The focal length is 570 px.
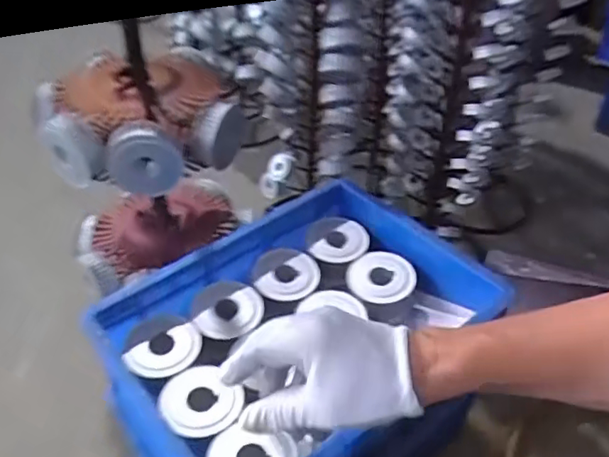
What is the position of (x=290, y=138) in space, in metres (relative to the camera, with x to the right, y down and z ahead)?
(-0.025, -0.167, 1.042)

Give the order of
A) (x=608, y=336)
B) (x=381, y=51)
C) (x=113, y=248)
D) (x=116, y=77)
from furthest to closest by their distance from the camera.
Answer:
(x=381, y=51)
(x=113, y=248)
(x=116, y=77)
(x=608, y=336)

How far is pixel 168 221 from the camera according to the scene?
36.47 inches

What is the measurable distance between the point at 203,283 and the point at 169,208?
0.282 m

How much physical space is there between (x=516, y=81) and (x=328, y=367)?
72.2 cm

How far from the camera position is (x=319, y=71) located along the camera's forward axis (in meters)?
0.849

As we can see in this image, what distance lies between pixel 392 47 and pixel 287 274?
1.707 feet

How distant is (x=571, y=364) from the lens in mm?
378

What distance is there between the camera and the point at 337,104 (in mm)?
903

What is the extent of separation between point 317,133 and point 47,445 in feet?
2.064

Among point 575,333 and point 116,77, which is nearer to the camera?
point 575,333

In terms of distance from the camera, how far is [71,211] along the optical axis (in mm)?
993

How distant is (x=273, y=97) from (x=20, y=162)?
0.447m

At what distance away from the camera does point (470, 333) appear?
39.5 centimetres

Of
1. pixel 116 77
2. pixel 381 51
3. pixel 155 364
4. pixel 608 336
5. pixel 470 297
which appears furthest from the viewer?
pixel 381 51

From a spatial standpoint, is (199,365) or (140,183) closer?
(199,365)

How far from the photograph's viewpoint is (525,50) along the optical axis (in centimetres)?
87.5

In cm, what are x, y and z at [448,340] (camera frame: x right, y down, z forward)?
(9.9, 7.7, 38.9)

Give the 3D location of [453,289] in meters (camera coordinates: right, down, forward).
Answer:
(0.188, 0.077, 0.713)

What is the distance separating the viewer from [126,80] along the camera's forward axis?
0.738 meters

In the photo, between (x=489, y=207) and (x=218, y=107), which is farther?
(x=489, y=207)

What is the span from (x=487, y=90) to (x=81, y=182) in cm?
56.6

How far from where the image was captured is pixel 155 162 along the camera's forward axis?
702 millimetres
